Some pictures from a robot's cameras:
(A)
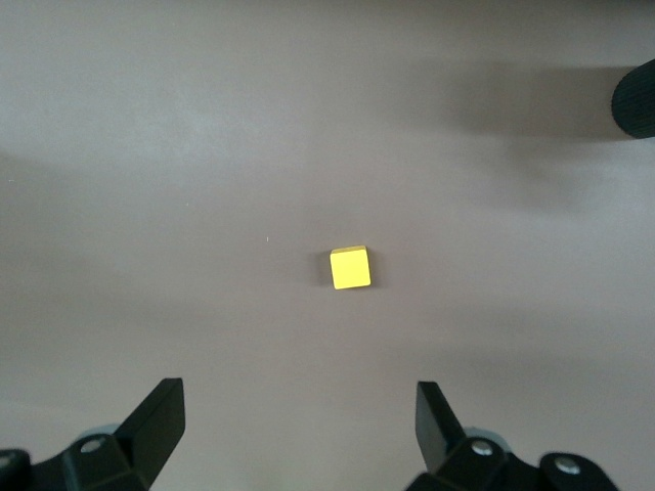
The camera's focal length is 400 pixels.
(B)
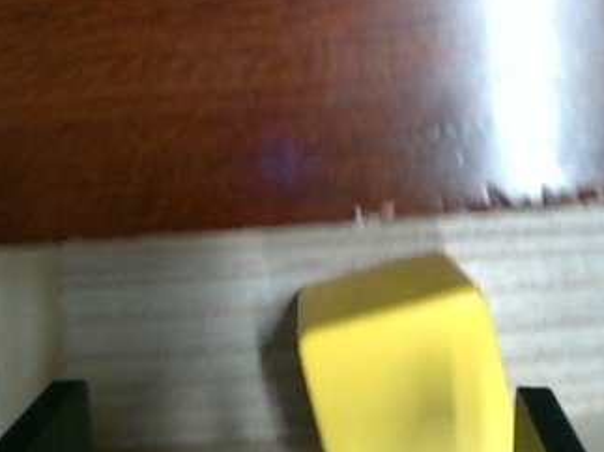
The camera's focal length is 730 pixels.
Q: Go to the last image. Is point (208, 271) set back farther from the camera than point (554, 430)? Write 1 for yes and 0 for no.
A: 1
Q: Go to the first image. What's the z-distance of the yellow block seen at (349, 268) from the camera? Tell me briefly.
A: It's 53.5 centimetres away.
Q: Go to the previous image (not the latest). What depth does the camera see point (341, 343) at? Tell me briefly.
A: Point (341, 343) sits about 60.3 centimetres away.
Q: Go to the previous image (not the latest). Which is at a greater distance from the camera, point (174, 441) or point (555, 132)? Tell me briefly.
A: It's point (555, 132).
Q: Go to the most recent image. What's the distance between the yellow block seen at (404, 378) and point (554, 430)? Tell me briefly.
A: It comes to 6.0 centimetres.
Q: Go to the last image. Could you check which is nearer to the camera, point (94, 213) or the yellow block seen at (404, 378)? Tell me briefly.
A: The nearer one is point (94, 213).
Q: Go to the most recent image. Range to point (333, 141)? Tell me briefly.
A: Its depth is about 13.9 centimetres.
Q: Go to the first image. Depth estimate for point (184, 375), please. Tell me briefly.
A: 62.7 centimetres, roughly.
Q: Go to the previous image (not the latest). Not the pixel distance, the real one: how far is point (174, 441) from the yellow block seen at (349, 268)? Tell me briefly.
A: About 40.3 centimetres, straight-line.
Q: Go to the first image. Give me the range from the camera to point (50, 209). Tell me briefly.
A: That's 61.1 centimetres.
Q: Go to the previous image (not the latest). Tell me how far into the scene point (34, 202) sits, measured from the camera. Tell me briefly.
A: 61.1 centimetres.
